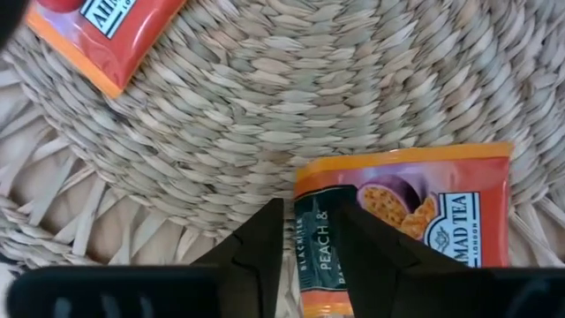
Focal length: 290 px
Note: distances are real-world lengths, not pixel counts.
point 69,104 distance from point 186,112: 4 centimetres
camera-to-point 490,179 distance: 10 centimetres
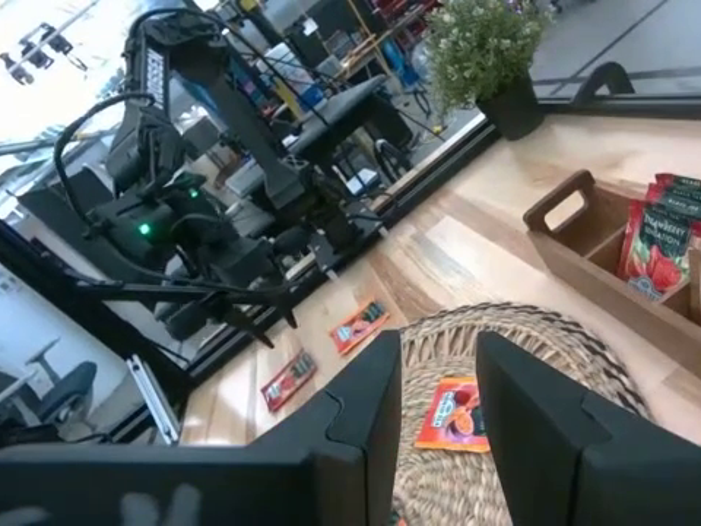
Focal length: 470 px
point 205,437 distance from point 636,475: 66 centimetres
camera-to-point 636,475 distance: 5 centimetres
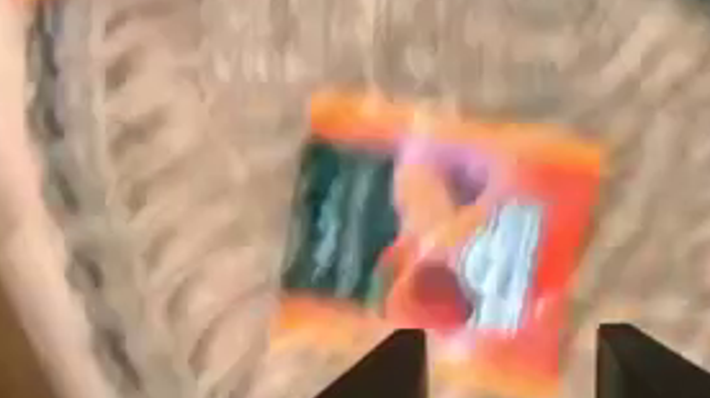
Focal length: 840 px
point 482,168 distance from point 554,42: 4 centimetres
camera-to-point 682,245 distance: 19 centimetres
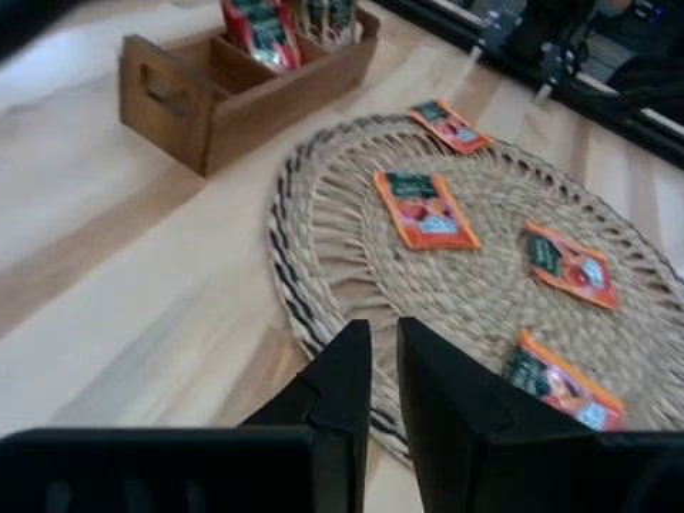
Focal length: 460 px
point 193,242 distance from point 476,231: 21 centimetres
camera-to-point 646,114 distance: 63 centimetres
